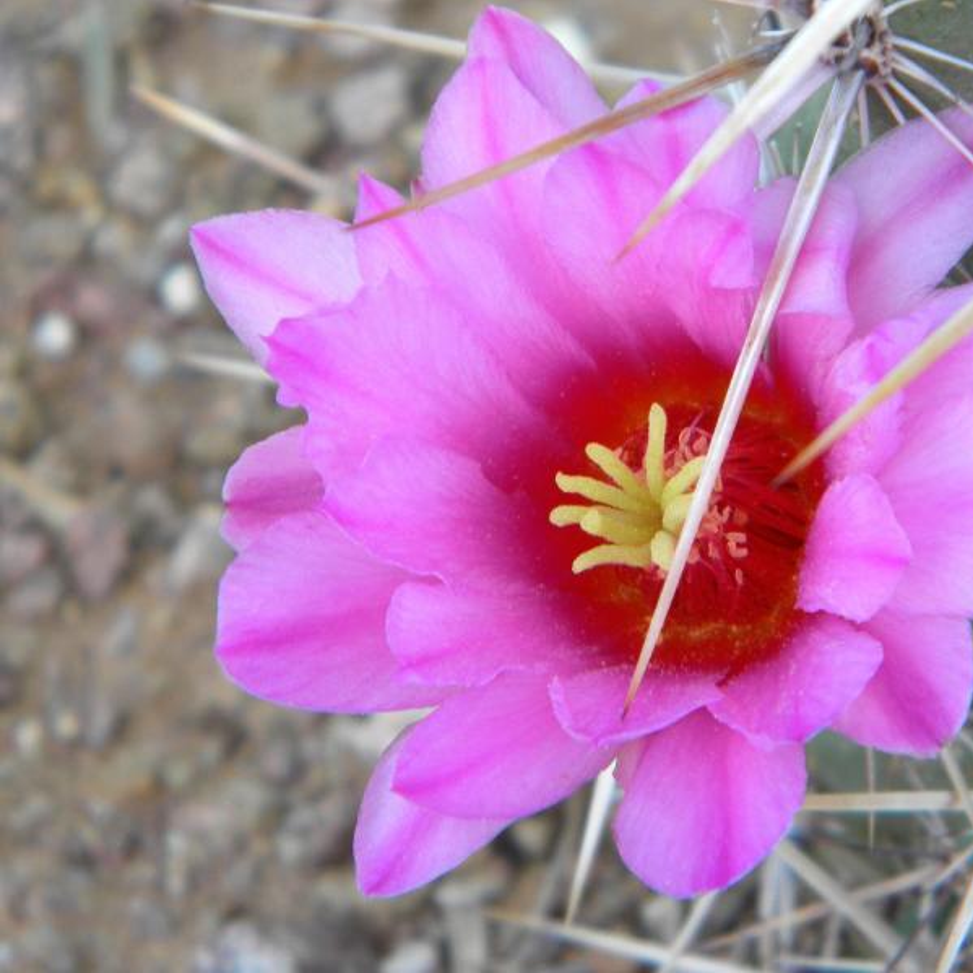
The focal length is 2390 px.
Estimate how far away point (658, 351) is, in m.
0.188
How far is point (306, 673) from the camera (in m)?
0.169
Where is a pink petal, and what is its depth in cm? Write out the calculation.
Position in the image: (398, 379)
Endpoints: (272, 353), (551, 431)
Apparent size = √((551 − 272)² + (431 − 353)²) = 290 px
Real size ≈ 2.1 cm
Depth = focal length × real size ÷ apparent size = 2390 × 2.1 ÷ 290 = 17.3 cm
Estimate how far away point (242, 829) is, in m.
0.280
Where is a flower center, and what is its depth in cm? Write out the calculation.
Position in the image: (722, 549)
Endpoints: (673, 406), (709, 666)
Apparent size = √((709 − 673)² + (666 − 406)²) = 262 px
Real size ≈ 2.1 cm
Depth = focal length × real size ÷ apparent size = 2390 × 2.1 ÷ 262 = 19.2 cm
